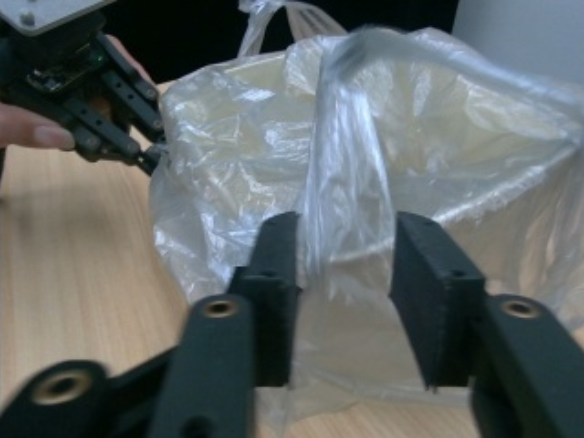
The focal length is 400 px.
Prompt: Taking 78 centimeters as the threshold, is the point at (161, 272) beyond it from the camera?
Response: Nope

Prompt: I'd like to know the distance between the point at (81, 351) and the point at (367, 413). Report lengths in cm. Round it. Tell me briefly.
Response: The estimated distance from the point at (367, 413) to the point at (81, 351) is 19 centimeters.

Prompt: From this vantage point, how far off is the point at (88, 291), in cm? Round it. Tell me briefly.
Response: Looking through the camera, the point at (88, 291) is about 31 centimeters away.

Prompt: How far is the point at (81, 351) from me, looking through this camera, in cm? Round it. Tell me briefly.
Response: The estimated depth of the point at (81, 351) from the camera is 27 centimeters.

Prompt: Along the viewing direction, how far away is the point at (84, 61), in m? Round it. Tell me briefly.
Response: The point at (84, 61) has a depth from the camera of 0.24 meters.

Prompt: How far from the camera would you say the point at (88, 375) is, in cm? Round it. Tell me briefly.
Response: The camera is separated from the point at (88, 375) by 6 centimeters.

